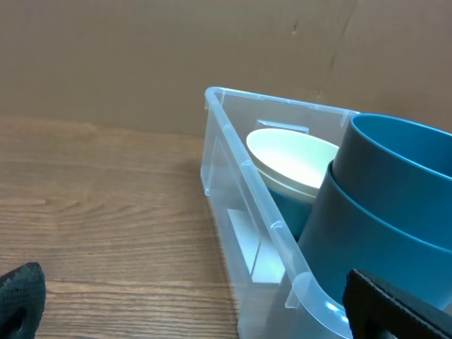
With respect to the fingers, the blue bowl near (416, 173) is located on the right.
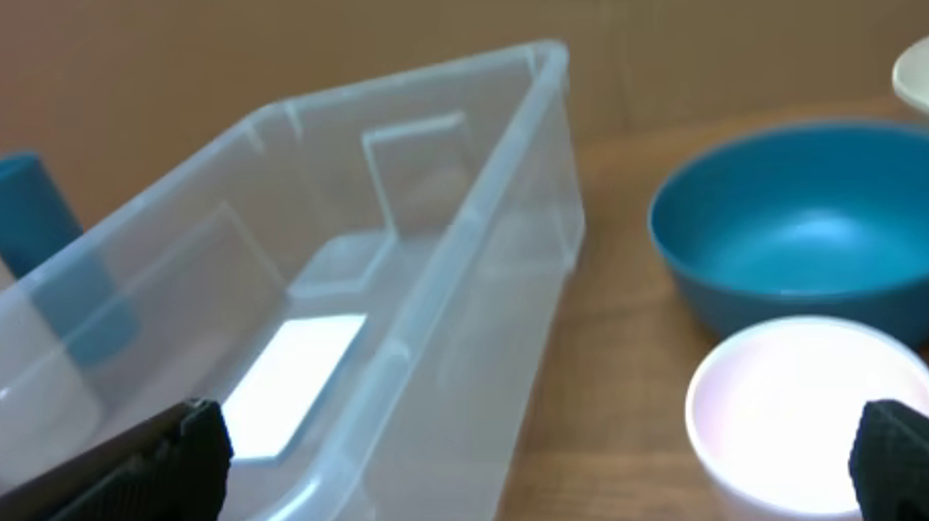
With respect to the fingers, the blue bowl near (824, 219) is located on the right.
